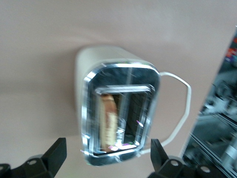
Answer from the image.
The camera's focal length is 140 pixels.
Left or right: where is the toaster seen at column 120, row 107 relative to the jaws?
right
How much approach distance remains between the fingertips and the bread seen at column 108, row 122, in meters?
roughly 0.085 meters
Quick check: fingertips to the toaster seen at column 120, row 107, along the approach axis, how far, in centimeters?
roughly 11.5 centimeters
